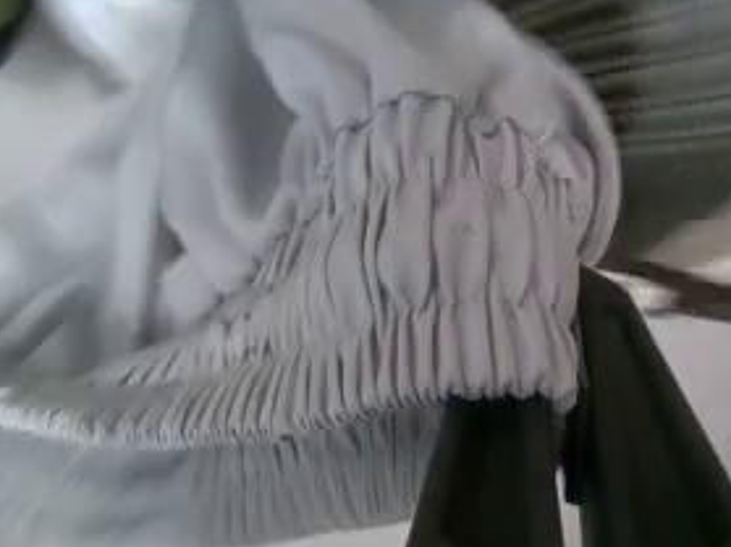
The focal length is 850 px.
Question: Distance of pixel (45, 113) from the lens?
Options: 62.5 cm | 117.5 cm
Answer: 62.5 cm

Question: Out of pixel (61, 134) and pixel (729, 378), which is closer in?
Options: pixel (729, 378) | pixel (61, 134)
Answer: pixel (61, 134)

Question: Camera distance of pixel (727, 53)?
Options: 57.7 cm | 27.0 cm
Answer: 57.7 cm

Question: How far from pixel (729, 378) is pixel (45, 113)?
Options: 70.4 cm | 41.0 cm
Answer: 70.4 cm

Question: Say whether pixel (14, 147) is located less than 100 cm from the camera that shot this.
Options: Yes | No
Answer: Yes

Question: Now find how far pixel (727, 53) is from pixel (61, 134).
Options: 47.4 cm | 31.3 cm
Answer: 47.4 cm

